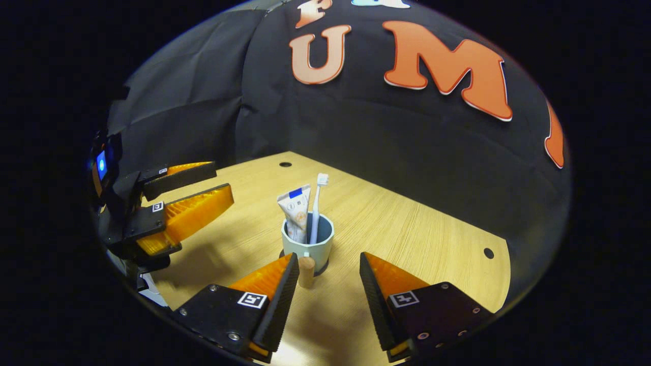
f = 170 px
1. How long would a straight line from pixel x=385, y=120 to the wooden desktop seen at x=432, y=239 be? A rough figure will do.
About 460 mm.
2. From where the camera sits, does pixel x=456, y=195 lie nearer than the wooden desktop seen at x=432, y=239?
No
3. In this picture, how far from the camera is pixel x=395, y=277? A rough figure will do.
Estimated at 90 mm.
4. What's the camera depth reading for pixel x=266, y=151? A rough figure will do.
952 mm, roughly.
5. What depth does the camera see pixel x=449, y=138 at? A rough figure will do.
Pixel x=449, y=138 sits about 395 mm away.
6. For this image, determine the depth of pixel x=448, y=199. A rough figure will do.
About 473 mm from the camera.
